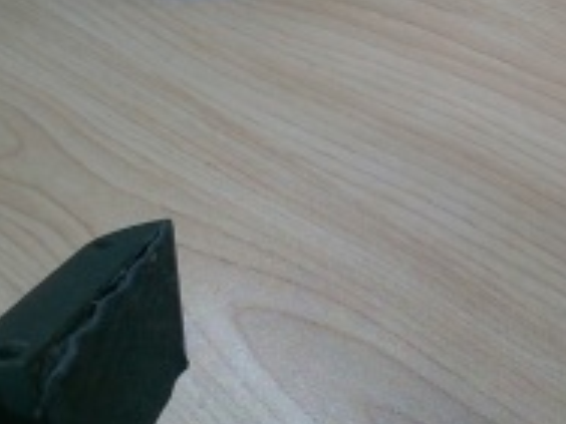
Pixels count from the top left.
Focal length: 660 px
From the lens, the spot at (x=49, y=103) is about 204 mm away.
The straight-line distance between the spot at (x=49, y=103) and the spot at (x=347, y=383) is 122 mm.
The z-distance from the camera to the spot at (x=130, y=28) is 224 mm.
